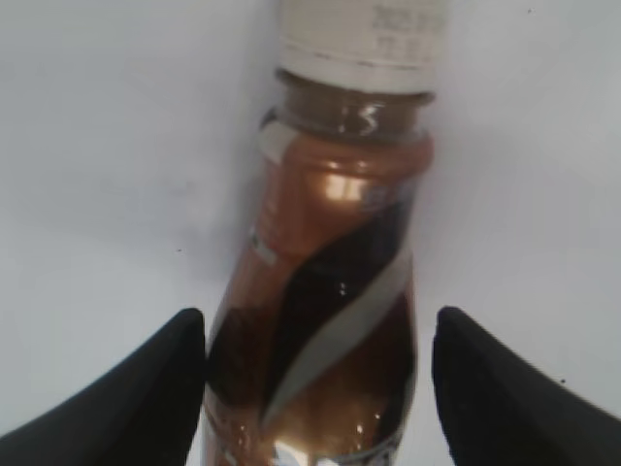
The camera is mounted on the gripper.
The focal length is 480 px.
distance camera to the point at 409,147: 8.8 cm
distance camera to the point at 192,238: 14.4 cm
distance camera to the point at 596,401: 17.6 cm
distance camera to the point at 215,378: 11.0 cm
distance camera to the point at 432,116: 12.2 cm
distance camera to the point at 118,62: 11.8 cm
